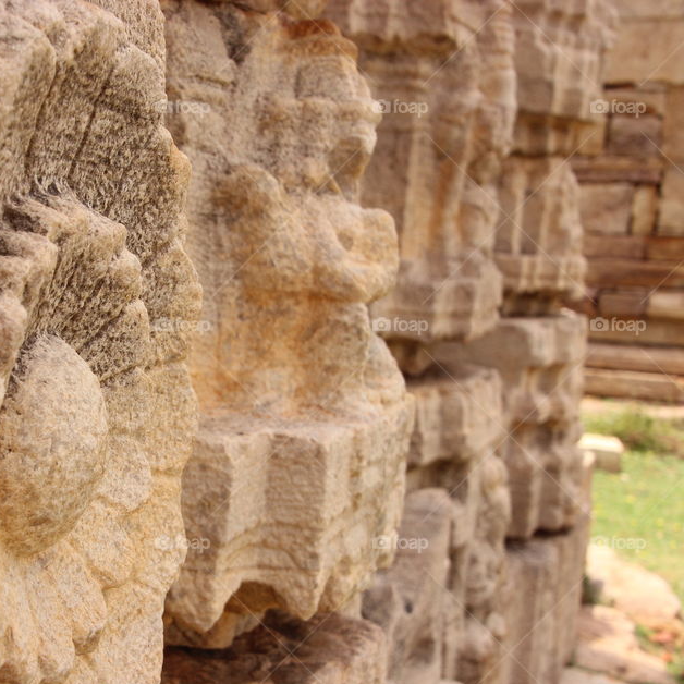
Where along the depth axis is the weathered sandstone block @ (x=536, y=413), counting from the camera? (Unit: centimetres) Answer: The depth is 263.4 centimetres.
